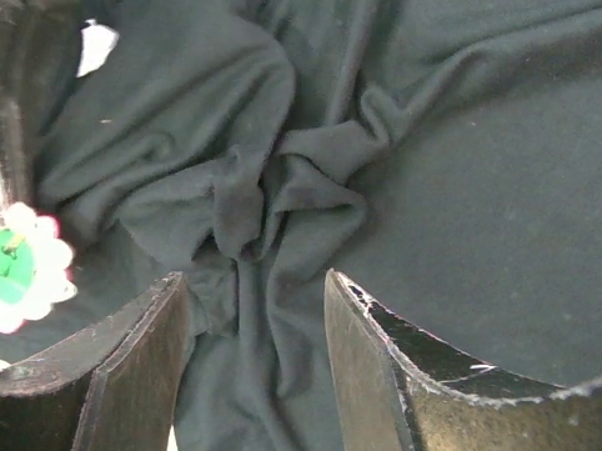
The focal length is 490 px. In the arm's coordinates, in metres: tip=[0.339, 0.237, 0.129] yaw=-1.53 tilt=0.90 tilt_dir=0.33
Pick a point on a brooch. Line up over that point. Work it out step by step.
Brooch: at (18, 267)
Where the gripper would land: (323, 255)
Error right in the picture ≈ -0.148 m
Error up in the picture ≈ -0.007 m
Picture right, in the arm's axes = (cos(yaw), sin(yaw)) = (cos(-1.53), sin(-1.53)) = (0.041, -0.999)
Picture up, in the arm's axes = (-sin(yaw), cos(yaw)) = (0.999, 0.041)
Move = error right × picture right + error up × picture up = -0.148 × (0.041, -0.999) + (-0.007) × (0.999, 0.041) = (-0.013, 0.148) m
Goal = tip + move = (0.339, 0.237) + (-0.013, 0.148) = (0.326, 0.385) m
Distance to move = √((-0.013)² + 0.148²) = 0.149 m
Lined up before the move (within 0.02 m)? 0.149 ≥ 0.02, so no
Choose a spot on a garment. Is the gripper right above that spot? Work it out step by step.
Garment: at (449, 104)
Where the gripper would land: (323, 255)
Error right in the picture ≈ 0.057 m
Error up in the picture ≈ 0.072 m
Picture right, in the arm's axes = (cos(yaw), sin(yaw)) = (cos(-1.53), sin(-1.53)) = (0.041, -0.999)
Picture up, in the arm's axes = (-sin(yaw), cos(yaw)) = (0.999, 0.041)
Move = error right × picture right + error up × picture up = 0.057 × (0.041, -0.999) + 0.072 × (0.999, 0.041) = (0.074, -0.054) m
Goal = tip + move = (0.339, 0.237) + (0.074, -0.054) = (0.413, 0.183) m
Distance to move = √(0.074² + (-0.054)²) = 0.092 m
Lined up (within 0.02 m)? 0.092 ≥ 0.02, so no
